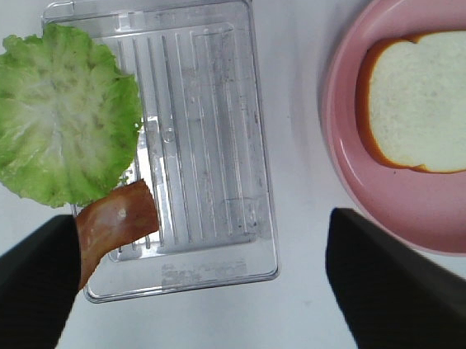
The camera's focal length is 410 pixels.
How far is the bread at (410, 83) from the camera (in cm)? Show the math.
Actual size: about 9.3 cm
Edge pixels: (410, 36), (410, 167)
Size in the image = 167 - 36 = 131 px
Distance from the camera = focal length * actual size / size in the image = 410 * 9.3 / 131 = 29.1 cm
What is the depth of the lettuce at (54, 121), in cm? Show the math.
Actual size: about 11.2 cm
Edge pixels: (18, 194), (94, 42)
Size in the image = sqrt((94 - 18)^2 + (194 - 42)^2) = 170 px
Distance from the camera = focal length * actual size / size in the image = 410 * 11.2 / 170 = 27.0 cm
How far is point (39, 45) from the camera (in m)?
0.247
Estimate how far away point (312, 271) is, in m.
0.326
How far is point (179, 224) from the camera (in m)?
0.320
